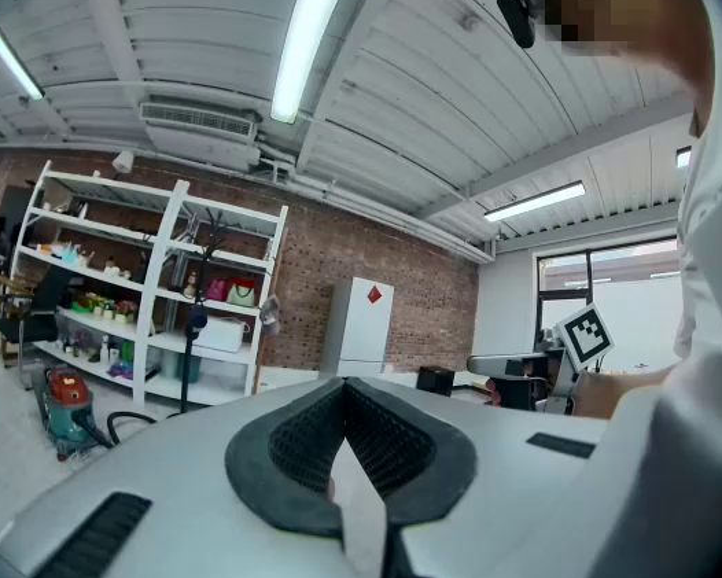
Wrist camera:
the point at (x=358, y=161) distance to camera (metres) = 2.29
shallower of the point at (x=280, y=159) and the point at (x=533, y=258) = point at (x=280, y=159)
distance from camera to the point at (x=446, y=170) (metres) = 2.22
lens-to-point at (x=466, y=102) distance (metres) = 1.29
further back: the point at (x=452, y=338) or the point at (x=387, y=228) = point at (x=452, y=338)
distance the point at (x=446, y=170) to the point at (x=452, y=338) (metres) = 2.89
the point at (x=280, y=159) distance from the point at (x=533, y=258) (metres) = 4.42
